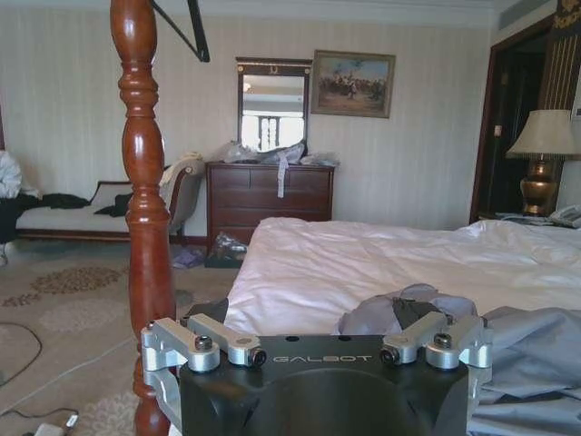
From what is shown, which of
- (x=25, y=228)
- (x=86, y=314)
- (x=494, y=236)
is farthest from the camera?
(x=25, y=228)

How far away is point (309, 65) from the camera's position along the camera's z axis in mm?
3535

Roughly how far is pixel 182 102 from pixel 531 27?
3205mm

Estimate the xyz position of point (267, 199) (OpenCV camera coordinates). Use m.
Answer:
(-0.227, -0.215, 3.303)

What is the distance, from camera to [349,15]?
350.5cm

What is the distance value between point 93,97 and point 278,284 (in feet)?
11.725

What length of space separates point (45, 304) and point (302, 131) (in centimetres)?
261.6

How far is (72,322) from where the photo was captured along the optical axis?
1995mm

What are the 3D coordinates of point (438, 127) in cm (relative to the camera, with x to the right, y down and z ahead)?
(153.4, -99.3, 372.4)

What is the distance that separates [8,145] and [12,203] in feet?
3.185

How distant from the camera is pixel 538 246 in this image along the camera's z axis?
1.372 meters

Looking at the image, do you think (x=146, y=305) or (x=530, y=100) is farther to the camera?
(x=530, y=100)

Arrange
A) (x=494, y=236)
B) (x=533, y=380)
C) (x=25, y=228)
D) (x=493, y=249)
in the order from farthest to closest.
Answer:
(x=25, y=228) > (x=494, y=236) > (x=493, y=249) > (x=533, y=380)

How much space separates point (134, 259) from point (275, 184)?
2.589 meters

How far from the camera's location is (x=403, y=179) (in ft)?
12.502

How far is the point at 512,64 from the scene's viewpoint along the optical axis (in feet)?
11.371

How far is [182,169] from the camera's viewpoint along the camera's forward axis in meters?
2.983

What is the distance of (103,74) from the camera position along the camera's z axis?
3.523m

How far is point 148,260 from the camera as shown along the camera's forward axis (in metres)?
0.738

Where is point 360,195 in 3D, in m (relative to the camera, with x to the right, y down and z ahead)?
(0.734, -0.288, 3.829)

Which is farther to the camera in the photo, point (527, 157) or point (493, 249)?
point (527, 157)

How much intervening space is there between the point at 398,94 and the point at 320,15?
1.100 m
